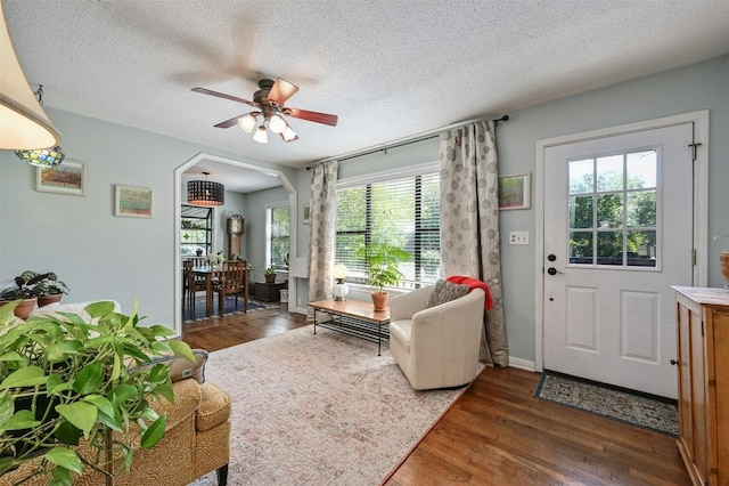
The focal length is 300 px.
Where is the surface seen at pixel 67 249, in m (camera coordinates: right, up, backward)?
(-2.92, -0.06, -2.95)

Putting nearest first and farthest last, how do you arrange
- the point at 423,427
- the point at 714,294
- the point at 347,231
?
the point at 714,294
the point at 423,427
the point at 347,231

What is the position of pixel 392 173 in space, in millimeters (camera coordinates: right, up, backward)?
(356, 879, -3818)

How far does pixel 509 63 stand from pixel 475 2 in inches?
27.2

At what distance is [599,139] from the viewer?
8.07 feet

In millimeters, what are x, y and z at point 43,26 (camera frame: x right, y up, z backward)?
(-1913, 1288, -1786)

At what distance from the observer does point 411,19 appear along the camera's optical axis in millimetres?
1733

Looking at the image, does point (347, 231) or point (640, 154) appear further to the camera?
point (347, 231)

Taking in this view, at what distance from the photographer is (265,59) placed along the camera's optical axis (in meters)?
2.10

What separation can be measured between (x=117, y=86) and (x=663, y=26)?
387 centimetres

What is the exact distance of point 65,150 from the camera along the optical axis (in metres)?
2.91

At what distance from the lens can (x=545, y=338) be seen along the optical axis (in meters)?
2.68

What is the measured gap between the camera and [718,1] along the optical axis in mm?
1600

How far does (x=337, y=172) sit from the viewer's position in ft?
14.6

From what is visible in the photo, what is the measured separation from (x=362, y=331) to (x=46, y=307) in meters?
2.84

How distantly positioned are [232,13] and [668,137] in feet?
10.1

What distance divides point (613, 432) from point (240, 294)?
5.09 metres

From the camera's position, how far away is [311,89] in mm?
2512

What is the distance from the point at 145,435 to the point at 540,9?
2.39 meters

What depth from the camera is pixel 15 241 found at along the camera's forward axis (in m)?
2.69

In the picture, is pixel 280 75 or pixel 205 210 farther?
pixel 205 210

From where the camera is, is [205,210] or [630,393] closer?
[630,393]

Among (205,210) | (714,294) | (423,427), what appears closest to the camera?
(714,294)
